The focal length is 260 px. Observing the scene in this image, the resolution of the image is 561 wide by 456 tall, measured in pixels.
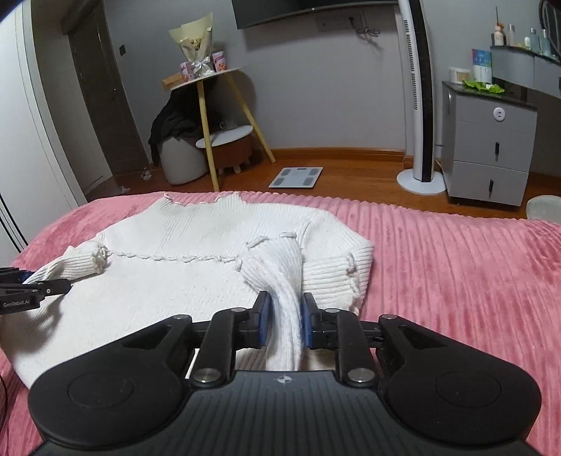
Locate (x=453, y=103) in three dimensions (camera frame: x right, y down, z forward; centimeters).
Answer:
(69.9, -55.6, 80.7)

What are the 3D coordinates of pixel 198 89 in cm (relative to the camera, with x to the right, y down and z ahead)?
(-51.5, -89.5, 133.1)

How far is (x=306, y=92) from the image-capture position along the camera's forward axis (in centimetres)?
146.0

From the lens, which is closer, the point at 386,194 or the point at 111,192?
the point at 386,194

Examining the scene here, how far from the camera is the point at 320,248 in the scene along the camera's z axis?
17.9 centimetres

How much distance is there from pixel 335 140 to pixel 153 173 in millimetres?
1778

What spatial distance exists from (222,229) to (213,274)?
0.056 meters

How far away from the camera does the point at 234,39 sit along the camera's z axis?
4.450 feet

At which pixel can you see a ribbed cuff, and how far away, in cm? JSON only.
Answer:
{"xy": [82, 263], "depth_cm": 21.5}

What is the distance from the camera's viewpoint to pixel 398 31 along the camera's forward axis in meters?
0.970

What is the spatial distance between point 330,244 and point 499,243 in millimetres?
164

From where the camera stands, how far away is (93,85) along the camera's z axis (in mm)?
1858

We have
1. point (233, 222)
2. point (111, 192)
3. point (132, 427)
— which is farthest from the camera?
point (111, 192)

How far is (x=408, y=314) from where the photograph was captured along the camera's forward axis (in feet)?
0.507

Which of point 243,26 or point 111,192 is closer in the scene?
point 243,26

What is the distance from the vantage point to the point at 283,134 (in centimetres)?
170.1

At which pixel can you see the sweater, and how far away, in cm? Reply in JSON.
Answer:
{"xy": [168, 253], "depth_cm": 22.6}

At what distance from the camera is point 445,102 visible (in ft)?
3.085

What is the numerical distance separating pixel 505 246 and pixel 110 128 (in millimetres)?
3146
